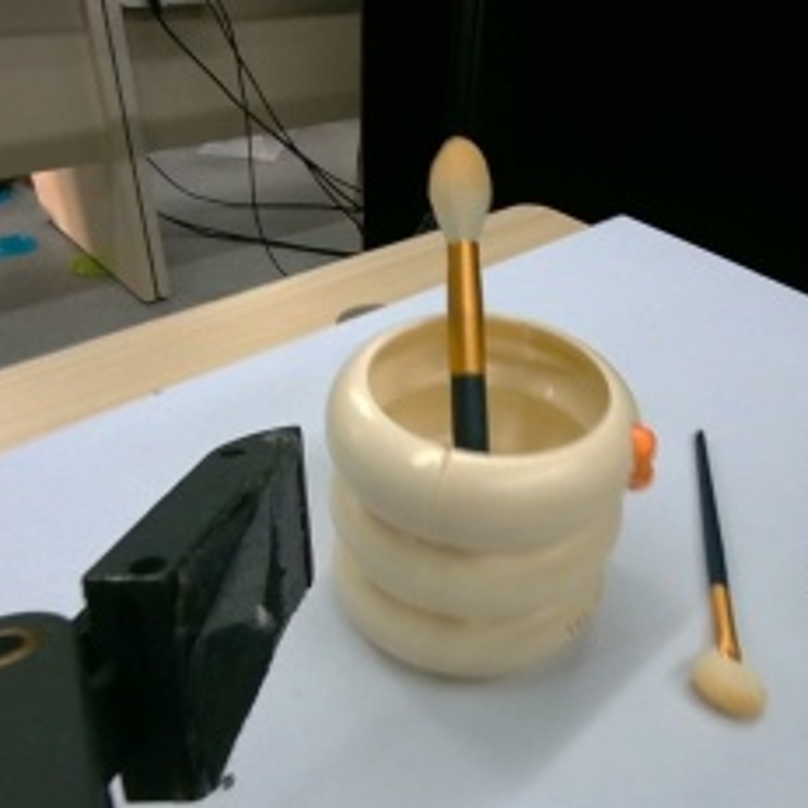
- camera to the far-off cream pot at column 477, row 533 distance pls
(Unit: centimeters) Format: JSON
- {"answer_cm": 21.7}
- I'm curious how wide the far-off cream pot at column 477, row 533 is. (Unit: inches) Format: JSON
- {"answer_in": 3.6}
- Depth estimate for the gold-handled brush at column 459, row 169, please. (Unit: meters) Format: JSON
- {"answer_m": 0.261}
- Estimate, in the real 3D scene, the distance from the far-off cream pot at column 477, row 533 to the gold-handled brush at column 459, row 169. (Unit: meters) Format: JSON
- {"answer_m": 0.127}
